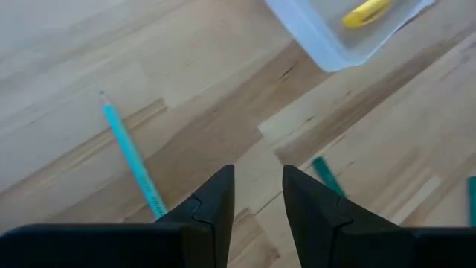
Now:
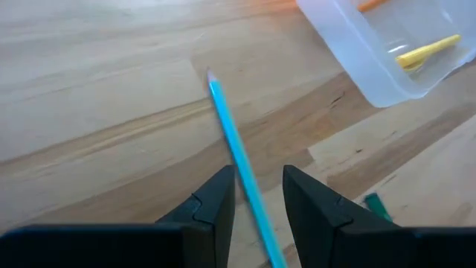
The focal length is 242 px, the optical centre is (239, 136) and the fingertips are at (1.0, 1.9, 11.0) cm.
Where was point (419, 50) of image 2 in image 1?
[374, 1]
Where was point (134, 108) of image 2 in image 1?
[100, 122]
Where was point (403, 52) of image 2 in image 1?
[356, 6]
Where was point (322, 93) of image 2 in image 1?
[273, 67]
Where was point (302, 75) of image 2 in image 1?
[250, 54]
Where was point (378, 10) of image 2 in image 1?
out of view
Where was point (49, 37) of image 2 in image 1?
[12, 75]
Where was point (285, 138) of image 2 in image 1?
[236, 120]
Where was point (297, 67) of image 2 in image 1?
[244, 46]
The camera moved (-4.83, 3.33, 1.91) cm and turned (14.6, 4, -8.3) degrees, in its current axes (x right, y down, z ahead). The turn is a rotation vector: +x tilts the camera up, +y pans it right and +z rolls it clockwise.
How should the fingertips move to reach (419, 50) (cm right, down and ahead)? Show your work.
Match in image 1: (374, 1)
Lens distortion: small
Corrected for the turn = (374, 1) rotated by (-14.6, -4, 8.3) degrees = (354, 93)
Disparity in x = 354 - 419 = -65 px
Pixels from centre = 354 - 239 = 115 px
Depth = (focal length · move right - pixels from centre · move ahead) / disparity = (242 · (-4.83) - 115 · 1.91) / (-65) = (-1168.86 - 219.65) / (-65) = -1388.51 / (-65) = 21.4 cm
Right of the camera ≈ 16.1 cm
Down from the camera ≈ -7.7 cm
Offset = (right, down, depth) - fingertips = (16.1, -7.7, 21.4) - (1.0, 1.9, 11.0) = (15.1, -9.6, 10.4) cm
Between the fingers? no
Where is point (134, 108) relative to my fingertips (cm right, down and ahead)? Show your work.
Match in image 1: (100, 122)
Lens distortion: small
Corrected for the turn = (100, 122) rotated by (-14.6, -4, 8.3) degrees = (75, 162)
Disparity in x = 75 - 134 = -59 px
Pixels from centre = 75 - 239 = -164 px
Depth = (focal length · move right - pixels from centre · move ahead) / disparity = (242 · (-4.83) - (-164) · 1.91) / (-59) = (-1168.86 - (-313.24)) / (-59) = -855.62 / (-59) = 14.5 cm
Right of the camera = (x - centre x) · depth / focal length = (134 - 239) · 14.5 / 242 = -6.3 cm
Down from the camera = (y - centre y) · depth / focal length = (108 - 136) · 14.5 / 242 = -1.7 cm
Offset = (right, down, depth) - fingertips = (-6.3, -1.7, 14.5) - (1.0, 1.9, 11.0) = (-7.3, -3.6, 3.5) cm
Between the fingers? no
